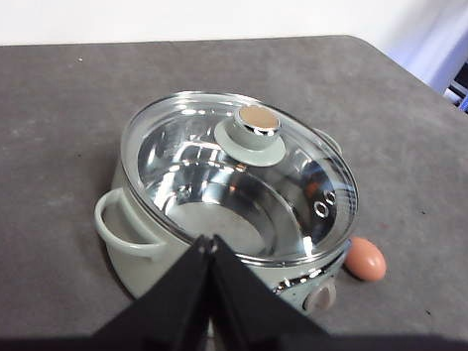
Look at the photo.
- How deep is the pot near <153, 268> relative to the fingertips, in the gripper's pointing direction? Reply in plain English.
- Approx. 213 mm.
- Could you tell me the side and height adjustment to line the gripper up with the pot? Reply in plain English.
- Needs 47 mm left and 150 mm down to point at the pot.
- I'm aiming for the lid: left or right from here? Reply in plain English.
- From what I can see, right.
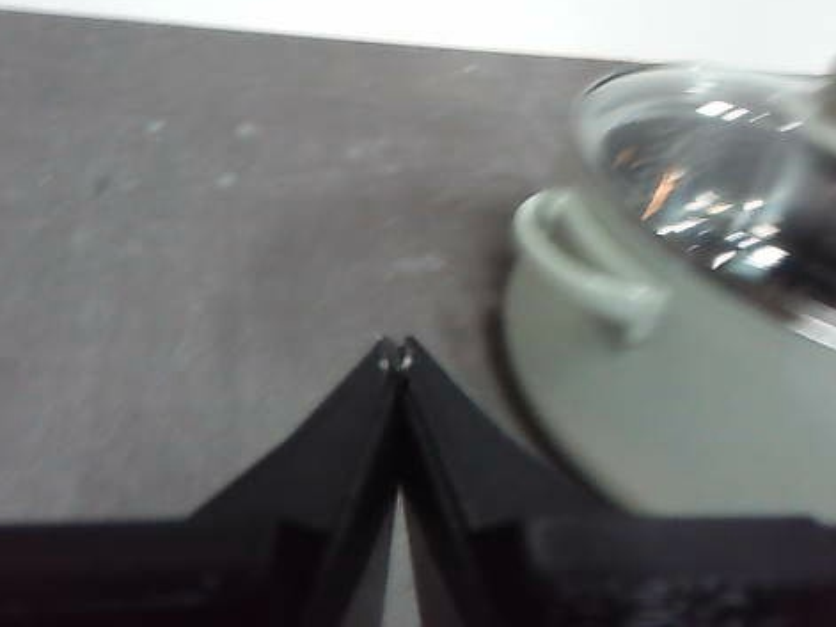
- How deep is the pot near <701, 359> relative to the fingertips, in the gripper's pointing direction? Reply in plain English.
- Approx. 140 mm.
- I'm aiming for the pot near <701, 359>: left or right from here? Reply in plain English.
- From what I can see, right.
